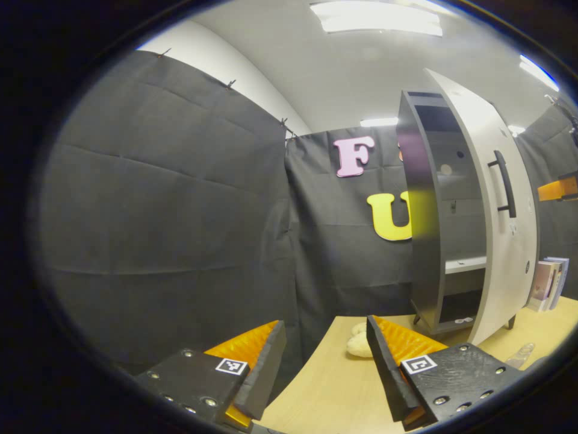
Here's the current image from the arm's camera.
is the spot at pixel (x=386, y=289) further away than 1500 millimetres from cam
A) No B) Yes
A
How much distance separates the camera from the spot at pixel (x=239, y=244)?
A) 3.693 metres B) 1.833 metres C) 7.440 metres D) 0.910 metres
D
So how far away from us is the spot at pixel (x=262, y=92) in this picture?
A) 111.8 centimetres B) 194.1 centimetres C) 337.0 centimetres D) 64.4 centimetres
B
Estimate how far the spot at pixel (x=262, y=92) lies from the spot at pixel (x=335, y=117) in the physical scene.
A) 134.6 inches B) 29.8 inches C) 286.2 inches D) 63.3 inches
D
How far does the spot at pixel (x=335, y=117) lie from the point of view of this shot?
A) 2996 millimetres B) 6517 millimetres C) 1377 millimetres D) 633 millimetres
A
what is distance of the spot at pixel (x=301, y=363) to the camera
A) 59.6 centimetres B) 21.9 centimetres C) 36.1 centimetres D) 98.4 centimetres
D
